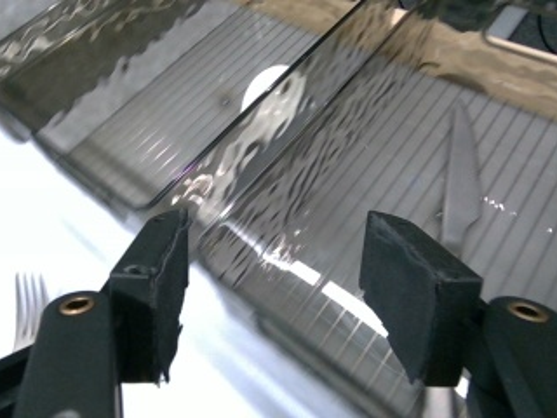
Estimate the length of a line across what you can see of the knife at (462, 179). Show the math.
True size ~ 2.1 cm
Endpoints: (446, 178), (479, 181)
Apparent size = sqrt((479 - 446)**2 + (181 - 178)**2) = 33 px
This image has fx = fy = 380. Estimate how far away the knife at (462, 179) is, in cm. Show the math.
Distance from the camera = focal length * true size / apparent size = 380 * 2.1 / 33 = 24.2 cm
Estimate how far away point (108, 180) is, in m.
0.287
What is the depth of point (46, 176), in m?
0.297
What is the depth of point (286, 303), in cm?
22.1
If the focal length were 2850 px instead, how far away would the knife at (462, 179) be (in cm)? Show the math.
Distance from the camera = focal length * true size / apparent size = 2850 * 2.1 / 33 = 181.4 cm
